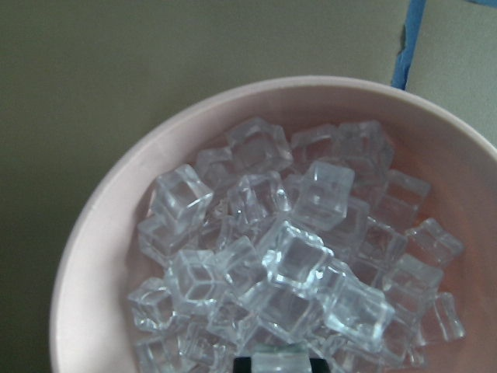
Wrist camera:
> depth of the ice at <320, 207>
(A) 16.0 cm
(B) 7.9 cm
(A)
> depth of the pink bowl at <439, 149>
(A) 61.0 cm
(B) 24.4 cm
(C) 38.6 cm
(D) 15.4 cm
(D)
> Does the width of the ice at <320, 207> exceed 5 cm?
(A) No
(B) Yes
(A)
